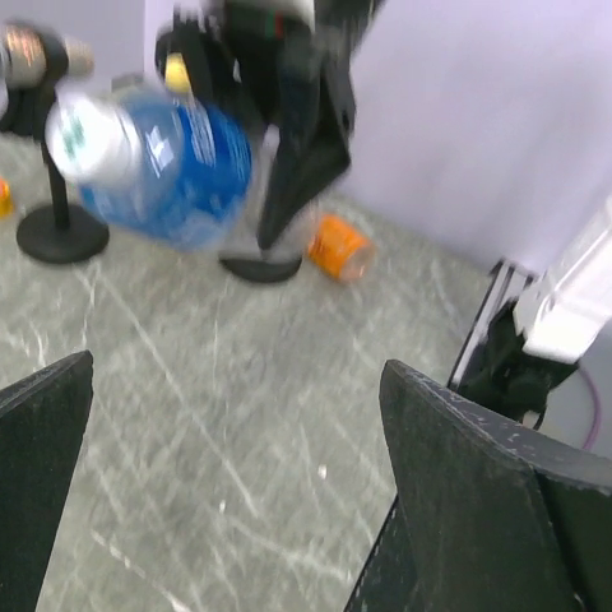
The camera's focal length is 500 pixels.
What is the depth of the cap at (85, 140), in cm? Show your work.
Real span ≈ 3.7 cm
Endpoints: (46, 140), (138, 140)
Span in pixels = 138 - 46 = 92 px
Distance = focal length · real span / span in pixels = 500 · 3.7 / 92 = 20.1 cm
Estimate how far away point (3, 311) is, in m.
0.539
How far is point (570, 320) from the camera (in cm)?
42.5
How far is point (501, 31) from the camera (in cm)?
59.0
